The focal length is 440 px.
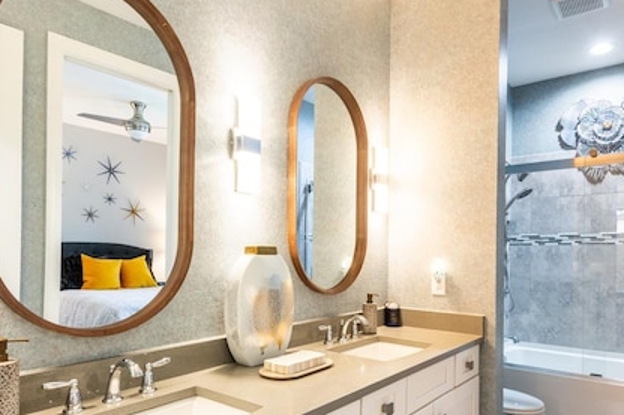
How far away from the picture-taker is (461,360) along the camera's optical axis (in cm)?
195

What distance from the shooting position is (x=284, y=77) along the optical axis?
2012 millimetres

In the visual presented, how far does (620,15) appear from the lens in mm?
2850

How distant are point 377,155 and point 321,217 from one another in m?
0.59

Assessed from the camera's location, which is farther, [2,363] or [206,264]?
[206,264]

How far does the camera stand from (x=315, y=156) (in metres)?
2.17

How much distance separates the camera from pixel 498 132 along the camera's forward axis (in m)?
2.25

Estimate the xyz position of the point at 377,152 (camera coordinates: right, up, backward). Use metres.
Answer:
(0.37, 0.30, -2.53)

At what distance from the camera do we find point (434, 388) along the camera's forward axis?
5.65ft

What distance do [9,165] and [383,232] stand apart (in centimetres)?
182

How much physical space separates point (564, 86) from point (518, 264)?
5.16ft

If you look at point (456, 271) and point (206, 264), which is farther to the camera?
point (456, 271)

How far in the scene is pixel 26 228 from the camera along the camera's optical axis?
1199 mm

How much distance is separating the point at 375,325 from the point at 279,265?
782 mm

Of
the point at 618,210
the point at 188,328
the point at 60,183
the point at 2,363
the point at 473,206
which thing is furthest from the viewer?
the point at 618,210

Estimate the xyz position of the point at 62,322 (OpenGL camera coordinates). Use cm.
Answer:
(-68, -32, -122)

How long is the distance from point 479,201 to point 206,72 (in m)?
1.43

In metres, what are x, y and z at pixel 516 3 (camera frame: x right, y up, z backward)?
(1.25, 1.22, -2.78)

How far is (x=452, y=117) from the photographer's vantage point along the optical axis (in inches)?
94.2

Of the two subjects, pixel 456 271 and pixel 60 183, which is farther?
pixel 456 271

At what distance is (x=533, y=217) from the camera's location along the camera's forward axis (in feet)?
11.5

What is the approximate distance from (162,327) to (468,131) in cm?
176

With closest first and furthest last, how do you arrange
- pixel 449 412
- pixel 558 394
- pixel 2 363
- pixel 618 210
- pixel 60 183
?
pixel 2 363
pixel 60 183
pixel 449 412
pixel 558 394
pixel 618 210
